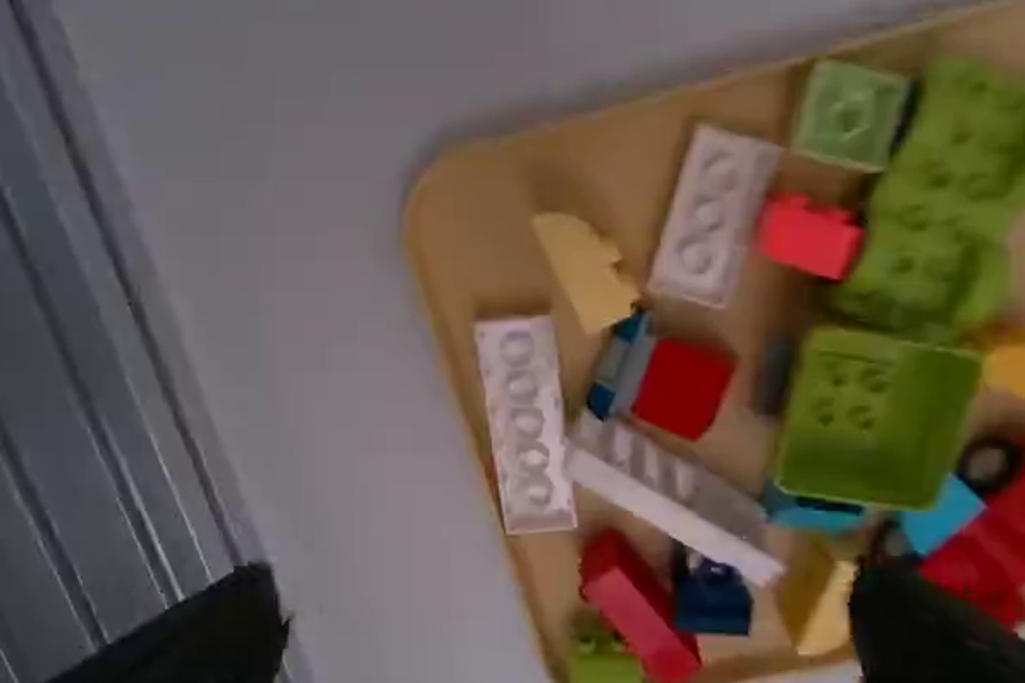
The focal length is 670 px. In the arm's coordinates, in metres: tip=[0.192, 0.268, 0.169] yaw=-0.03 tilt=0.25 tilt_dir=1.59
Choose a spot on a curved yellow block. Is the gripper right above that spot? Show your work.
Curved yellow block: pixel (582, 258)
Where the gripper would land: (573, 335)
Offset right in the picture ≈ 0.004 m
Offset up in the picture ≈ 0.035 m
Picture right, in the arm's axes = (cos(yaw), sin(yaw)) = (cos(-0.03), sin(-0.03)) = (1.000, -0.030)
Picture up, in the arm's axes = (-sin(yaw), cos(yaw)) = (0.030, 1.000)
Move = offset right · picture right + offset up · picture up = 0.004 · (1.000, -0.030) + 0.035 · (0.030, 1.000) = (0.005, 0.035) m
Goal = tip + move = (0.192, 0.268) + (0.005, 0.035) = (0.197, 0.303) m
Length of the move = √(0.005² + 0.035²) = 0.035 m
Lined up (within 0.02 m)? 0.035 ≥ 0.02, so no
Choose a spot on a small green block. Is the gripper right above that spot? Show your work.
Small green block: pixel (606, 673)
Where the gripper would land: (573, 335)
Offset right in the picture ≈ 0.014 m
Offset up in the picture ≈ -0.153 m
Picture right, in the arm's axes = (cos(yaw), sin(yaw)) = (cos(-0.03), sin(-0.03)) = (1.000, -0.030)
Picture up, in the arm's axes = (-sin(yaw), cos(yaw)) = (0.030, 1.000)
Move = offset right · picture right + offset up · picture up = 0.014 · (1.000, -0.030) + (-0.153) · (0.030, 1.000) = (0.009, -0.153) m
Goal = tip + move = (0.192, 0.268) + (0.009, -0.153) = (0.201, 0.115) m
Length of the move = √(0.009² + (-0.153)²) = 0.153 m
Lined up (within 0.02 m)? 0.153 ≥ 0.02, so no
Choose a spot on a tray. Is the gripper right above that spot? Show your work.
Tray: pixel (602, 166)
Where the gripper would land: (573, 335)
Offset right in the picture ≈ 0.012 m
Offset up in the picture ≈ 0.070 m
Picture right, in the arm's axes = (cos(yaw), sin(yaw)) = (cos(-0.03), sin(-0.03)) = (1.000, -0.030)
Picture up, in the arm's axes = (-sin(yaw), cos(yaw)) = (0.030, 1.000)
Move = offset right · picture right + offset up · picture up = 0.012 · (1.000, -0.030) + 0.070 · (0.030, 1.000) = (0.014, 0.070) m
Goal = tip + move = (0.192, 0.268) + (0.014, 0.070) = (0.206, 0.338) m
Length of the move = √(0.014² + 0.070²) = 0.071 m
Lined up (within 0.02 m)? 0.071 ≥ 0.02, so no
